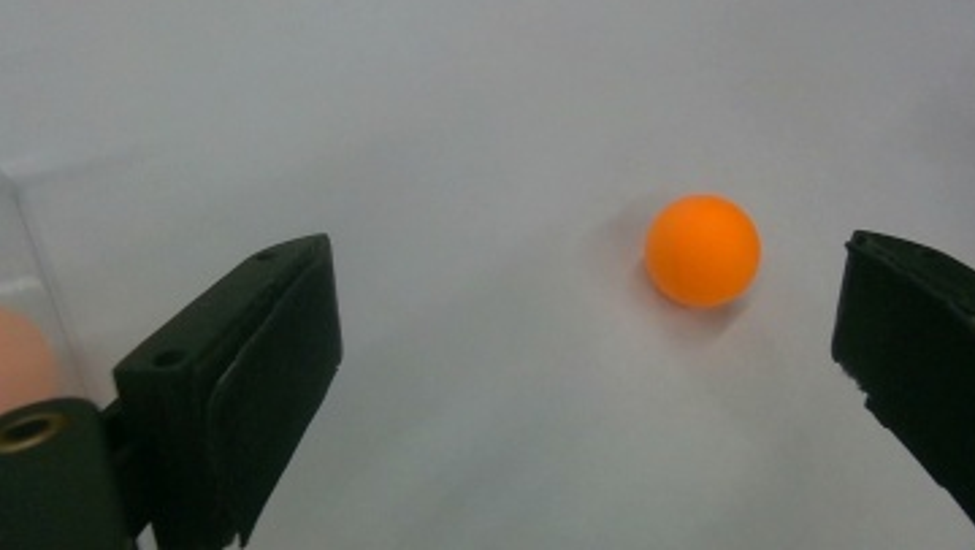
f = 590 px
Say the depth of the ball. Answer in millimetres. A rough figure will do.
196 mm

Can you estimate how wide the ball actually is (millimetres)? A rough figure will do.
38 mm

